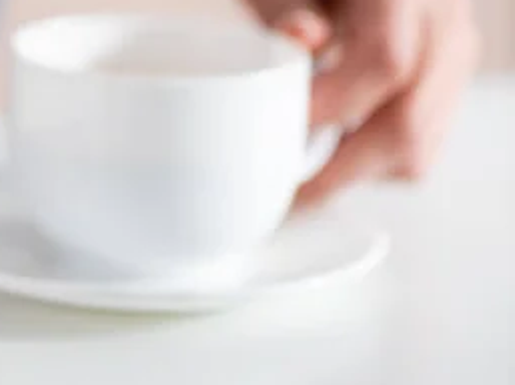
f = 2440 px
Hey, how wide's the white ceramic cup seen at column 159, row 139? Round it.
~10 cm.

